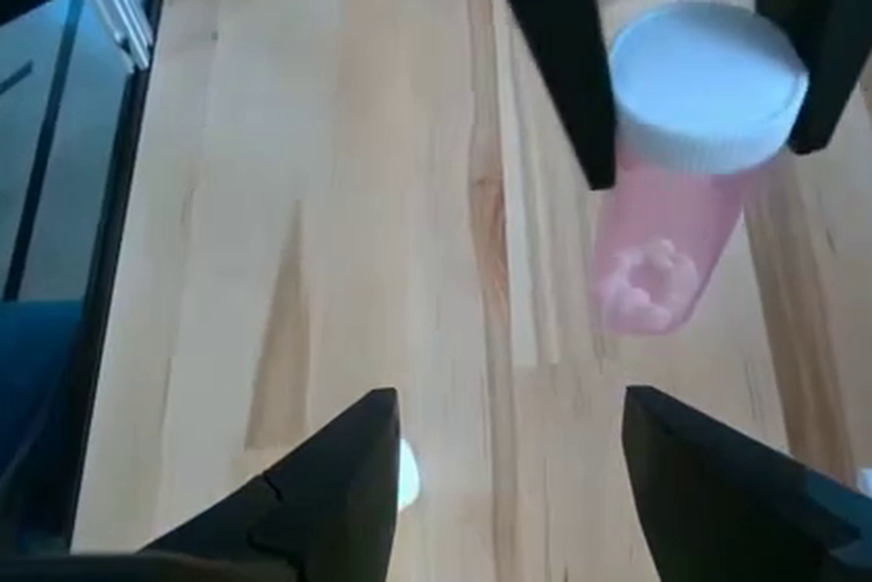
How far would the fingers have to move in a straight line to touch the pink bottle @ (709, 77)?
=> around 5.7 centimetres
